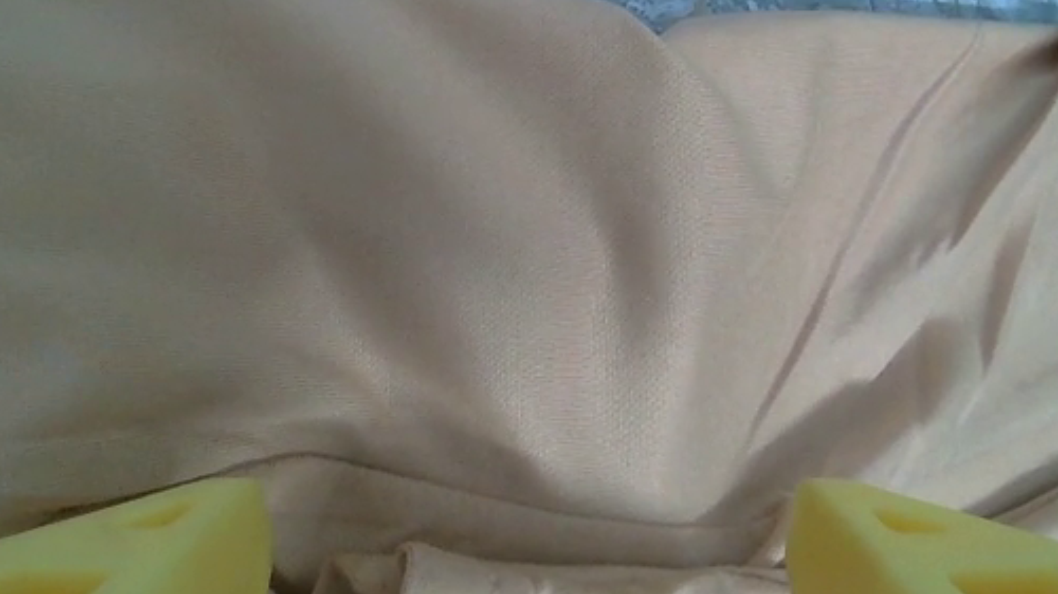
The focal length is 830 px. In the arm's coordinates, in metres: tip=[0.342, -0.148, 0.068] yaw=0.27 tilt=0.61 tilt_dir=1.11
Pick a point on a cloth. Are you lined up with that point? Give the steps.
Cloth: at (532, 282)
Where the gripper would land if lowered vertically: (416, 437)
Error right in the image: about 0.018 m
Error up in the image: about 0.024 m
Image right, in the arm's axes = (cos(yaw), sin(yaw)) = (cos(0.27), sin(0.27)) = (0.964, 0.267)
Image up, in the arm's axes = (-sin(yaw), cos(yaw)) = (-0.267, 0.964)
Move = error right * image right + error up * image up = 0.018 * (0.964, 0.267) + 0.024 * (-0.267, 0.964) = (0.011, 0.028) m
Goal = tip + move = (0.342, -0.148) + (0.011, 0.028) = (0.353, -0.120) m
Length of the move = sqrt(0.011^2 + 0.028^2) = 0.030 m
Lined up (within 0.02 m)? 0.030 >= 0.02, so no
